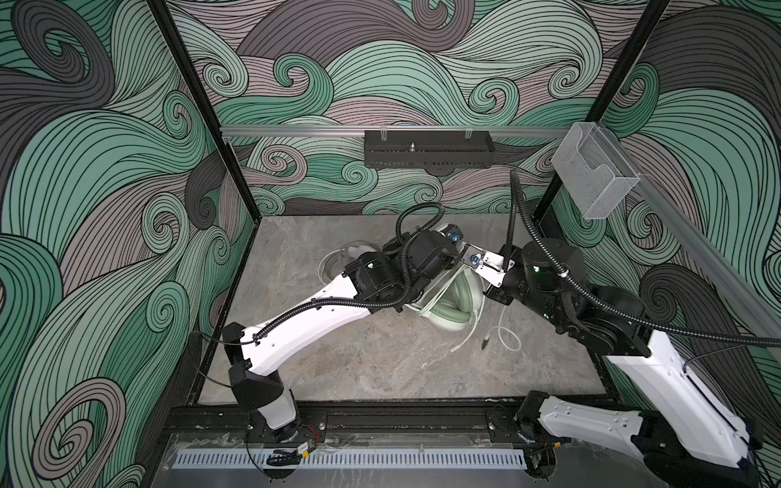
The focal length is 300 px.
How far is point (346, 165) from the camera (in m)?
1.112
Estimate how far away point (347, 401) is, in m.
0.811
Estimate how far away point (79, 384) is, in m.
0.546
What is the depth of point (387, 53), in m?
0.830
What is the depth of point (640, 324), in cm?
36.9
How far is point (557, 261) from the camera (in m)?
0.370
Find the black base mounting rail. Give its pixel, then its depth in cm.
(324, 424), 74.5 cm
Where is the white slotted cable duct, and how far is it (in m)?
(497, 456), 0.712 m
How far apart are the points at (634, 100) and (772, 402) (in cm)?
73.8
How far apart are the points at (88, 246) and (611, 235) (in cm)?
129.5
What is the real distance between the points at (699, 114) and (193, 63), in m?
1.264
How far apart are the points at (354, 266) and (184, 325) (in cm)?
68.1
